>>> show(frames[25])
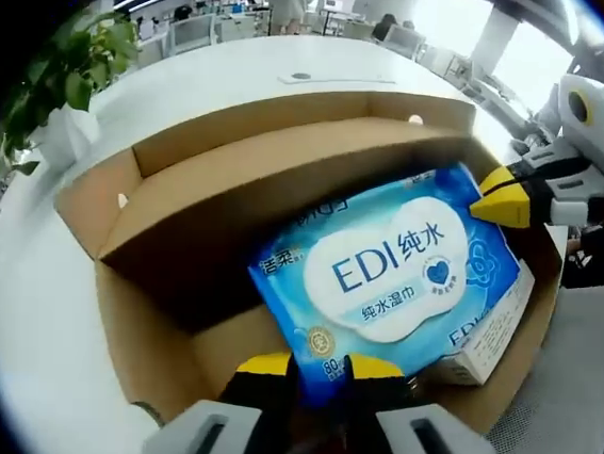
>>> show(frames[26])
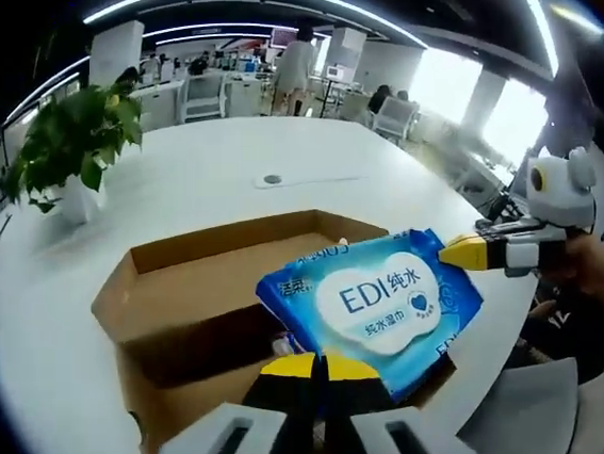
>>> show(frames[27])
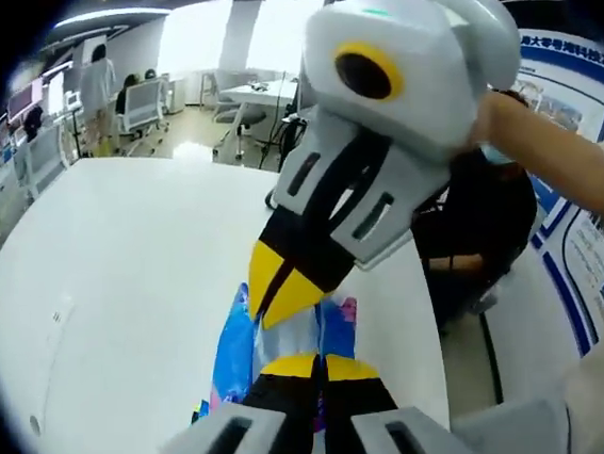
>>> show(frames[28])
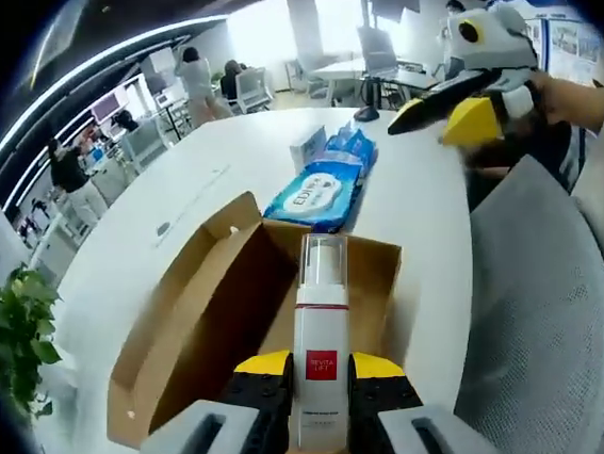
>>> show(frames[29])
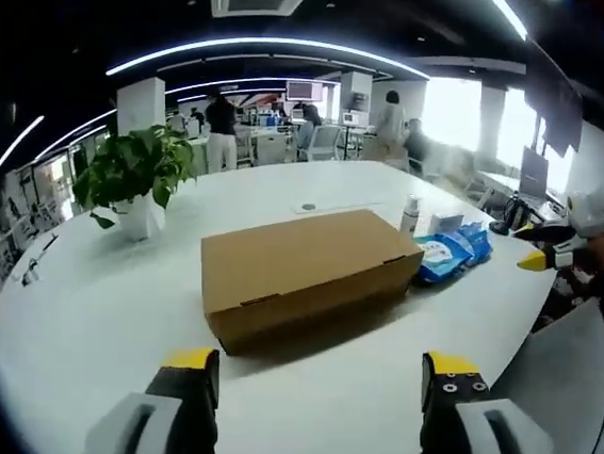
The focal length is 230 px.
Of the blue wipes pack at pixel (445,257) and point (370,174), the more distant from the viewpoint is point (370,174).
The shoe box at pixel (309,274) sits 0.249m from the camera.
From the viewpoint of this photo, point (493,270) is 0.376m away.
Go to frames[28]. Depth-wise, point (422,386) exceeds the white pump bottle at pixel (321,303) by 0.061m.
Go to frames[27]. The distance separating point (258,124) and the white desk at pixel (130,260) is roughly 2.212m.
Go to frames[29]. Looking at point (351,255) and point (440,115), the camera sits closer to point (351,255).
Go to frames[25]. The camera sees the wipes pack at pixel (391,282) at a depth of 0.113m.
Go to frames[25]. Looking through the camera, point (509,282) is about 0.102m away.
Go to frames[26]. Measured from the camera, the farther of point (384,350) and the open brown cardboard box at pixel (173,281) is the open brown cardboard box at pixel (173,281).
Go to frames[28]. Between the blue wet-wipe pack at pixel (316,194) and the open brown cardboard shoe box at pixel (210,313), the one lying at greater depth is the blue wet-wipe pack.
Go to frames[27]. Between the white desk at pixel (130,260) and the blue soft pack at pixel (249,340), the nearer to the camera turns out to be the blue soft pack.
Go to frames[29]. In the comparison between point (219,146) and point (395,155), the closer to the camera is point (219,146).
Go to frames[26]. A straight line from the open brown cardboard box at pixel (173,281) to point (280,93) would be 2.921m long.
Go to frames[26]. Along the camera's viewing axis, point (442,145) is 3.642m out.
